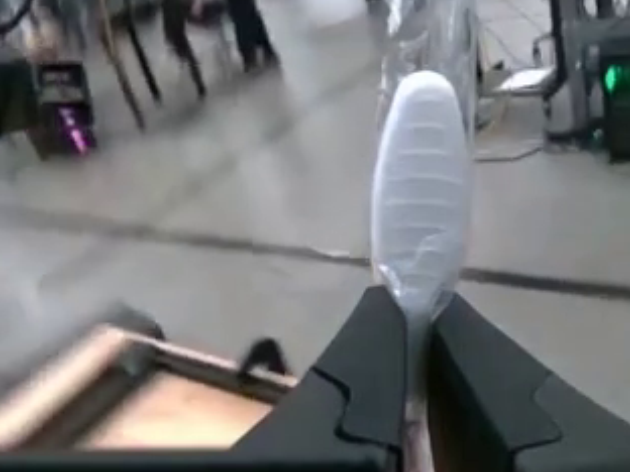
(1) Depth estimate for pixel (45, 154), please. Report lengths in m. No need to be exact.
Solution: Depth: 5.48 meters.
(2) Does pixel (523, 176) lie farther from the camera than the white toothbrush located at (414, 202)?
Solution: Yep.
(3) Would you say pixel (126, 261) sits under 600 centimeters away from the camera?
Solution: Yep.
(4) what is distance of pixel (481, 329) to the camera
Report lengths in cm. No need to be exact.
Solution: I'd say 9 centimeters.
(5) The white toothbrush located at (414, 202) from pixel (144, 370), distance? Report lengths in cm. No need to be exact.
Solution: Approximately 83 centimeters.
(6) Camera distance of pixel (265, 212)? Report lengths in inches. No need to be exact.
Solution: I'd estimate 136 inches.
